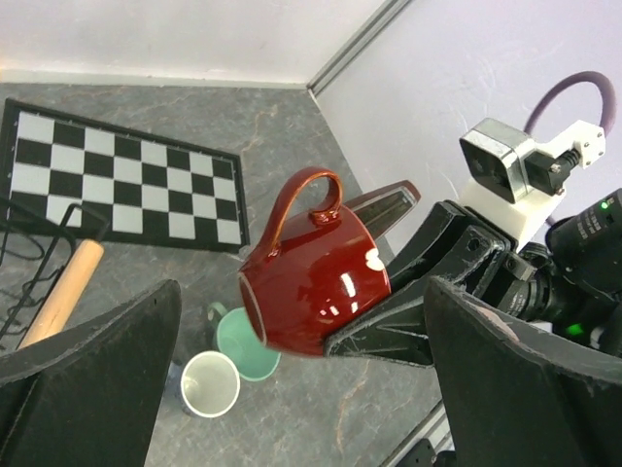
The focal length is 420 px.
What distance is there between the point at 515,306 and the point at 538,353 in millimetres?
216

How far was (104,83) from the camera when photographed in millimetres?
630

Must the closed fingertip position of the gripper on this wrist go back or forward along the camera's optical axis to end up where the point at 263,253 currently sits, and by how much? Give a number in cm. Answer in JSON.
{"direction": "forward", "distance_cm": 12.8}

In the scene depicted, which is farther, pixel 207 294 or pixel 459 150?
pixel 459 150

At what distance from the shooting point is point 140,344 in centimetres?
11.1

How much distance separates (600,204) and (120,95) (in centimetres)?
63.0

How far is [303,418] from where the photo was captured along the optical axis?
0.606 meters

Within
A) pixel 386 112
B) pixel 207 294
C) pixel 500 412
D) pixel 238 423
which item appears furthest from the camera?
pixel 386 112

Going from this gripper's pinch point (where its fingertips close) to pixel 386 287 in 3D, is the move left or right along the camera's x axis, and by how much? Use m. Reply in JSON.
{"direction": "right", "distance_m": 0.052}

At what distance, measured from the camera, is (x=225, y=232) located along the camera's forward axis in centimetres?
60.8

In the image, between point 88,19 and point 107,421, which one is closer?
point 107,421

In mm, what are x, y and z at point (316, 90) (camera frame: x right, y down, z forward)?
(12, -330, 972)

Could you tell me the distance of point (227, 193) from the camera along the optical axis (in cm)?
63.9

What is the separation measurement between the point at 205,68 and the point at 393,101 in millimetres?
378

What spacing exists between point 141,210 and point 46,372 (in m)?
0.504

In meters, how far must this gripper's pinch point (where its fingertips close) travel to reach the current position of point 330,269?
0.116

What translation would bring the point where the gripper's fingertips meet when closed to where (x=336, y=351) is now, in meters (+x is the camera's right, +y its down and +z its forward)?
(0.020, 0.055, 0.115)

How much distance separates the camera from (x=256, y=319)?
0.916 ft

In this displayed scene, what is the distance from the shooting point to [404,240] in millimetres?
904

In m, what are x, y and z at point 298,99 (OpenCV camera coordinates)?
(-0.027, -0.289, 0.908)

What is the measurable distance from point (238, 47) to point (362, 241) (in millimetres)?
598

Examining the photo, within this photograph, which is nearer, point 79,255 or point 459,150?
point 79,255

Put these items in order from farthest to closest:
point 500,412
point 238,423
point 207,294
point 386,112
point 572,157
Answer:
point 386,112 → point 207,294 → point 238,423 → point 572,157 → point 500,412

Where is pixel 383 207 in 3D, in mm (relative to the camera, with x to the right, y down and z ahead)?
(114, -41, 667)

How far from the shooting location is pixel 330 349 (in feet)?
0.862

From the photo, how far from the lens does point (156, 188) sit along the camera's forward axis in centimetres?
56.6

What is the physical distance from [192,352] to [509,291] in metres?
0.416
